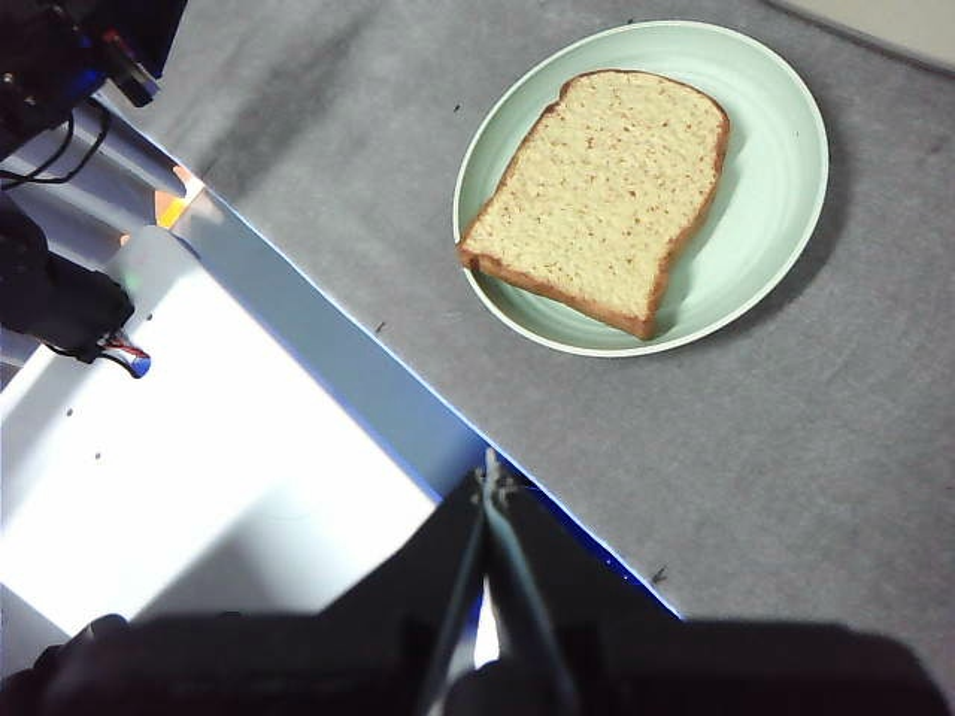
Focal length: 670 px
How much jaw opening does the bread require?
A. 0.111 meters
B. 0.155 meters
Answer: A.
